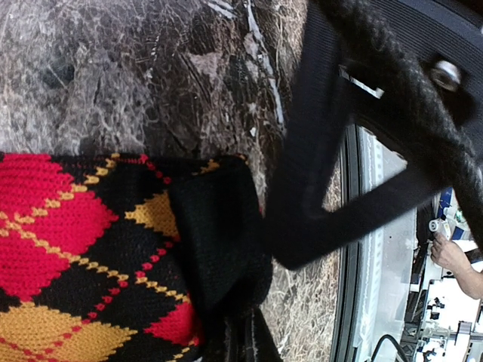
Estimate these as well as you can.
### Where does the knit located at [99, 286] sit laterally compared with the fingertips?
1.5 inches left or so.

